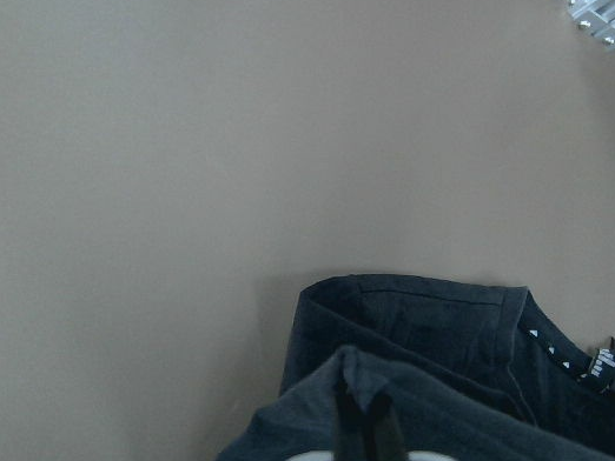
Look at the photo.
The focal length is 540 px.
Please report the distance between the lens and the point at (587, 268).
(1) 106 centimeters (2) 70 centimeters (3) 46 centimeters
3
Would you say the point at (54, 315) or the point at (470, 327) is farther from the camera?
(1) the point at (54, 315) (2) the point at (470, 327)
2
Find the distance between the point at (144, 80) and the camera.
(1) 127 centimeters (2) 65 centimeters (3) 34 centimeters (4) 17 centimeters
3
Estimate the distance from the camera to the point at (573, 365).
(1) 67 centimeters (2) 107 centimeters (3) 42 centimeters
3
